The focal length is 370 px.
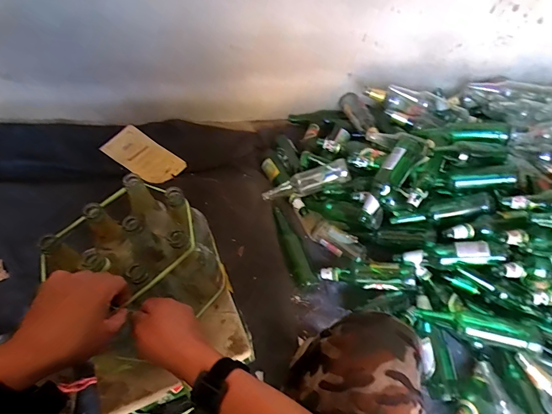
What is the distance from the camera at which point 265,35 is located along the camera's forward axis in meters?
1.17

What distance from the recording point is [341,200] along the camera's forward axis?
108.8cm

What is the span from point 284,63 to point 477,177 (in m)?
0.70

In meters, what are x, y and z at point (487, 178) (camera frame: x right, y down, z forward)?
(0.570, -0.078, 1.004)

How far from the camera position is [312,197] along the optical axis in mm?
1100

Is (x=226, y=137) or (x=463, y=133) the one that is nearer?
(x=463, y=133)

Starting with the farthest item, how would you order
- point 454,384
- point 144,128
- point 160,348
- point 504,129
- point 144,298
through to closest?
point 144,128
point 504,129
point 454,384
point 144,298
point 160,348

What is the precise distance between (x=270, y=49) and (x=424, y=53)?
0.49 metres

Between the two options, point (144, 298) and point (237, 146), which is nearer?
point (144, 298)

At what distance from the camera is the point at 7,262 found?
0.98 metres

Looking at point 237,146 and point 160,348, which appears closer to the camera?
point 160,348

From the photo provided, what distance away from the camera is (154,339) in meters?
0.46

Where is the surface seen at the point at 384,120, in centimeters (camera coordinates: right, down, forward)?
(33.7, -27.0, 115.4)

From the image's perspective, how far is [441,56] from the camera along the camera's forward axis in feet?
3.83

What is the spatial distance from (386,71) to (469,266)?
0.67 meters

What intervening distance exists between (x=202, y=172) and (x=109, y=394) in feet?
2.26

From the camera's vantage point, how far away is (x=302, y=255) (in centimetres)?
103.8

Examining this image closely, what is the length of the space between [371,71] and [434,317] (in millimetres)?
767

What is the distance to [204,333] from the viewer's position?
2.289ft

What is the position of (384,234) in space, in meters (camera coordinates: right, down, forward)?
(0.303, 0.076, 1.037)

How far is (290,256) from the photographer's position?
1.05 meters

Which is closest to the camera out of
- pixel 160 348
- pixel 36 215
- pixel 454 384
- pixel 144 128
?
pixel 160 348

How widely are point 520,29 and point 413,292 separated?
852 mm
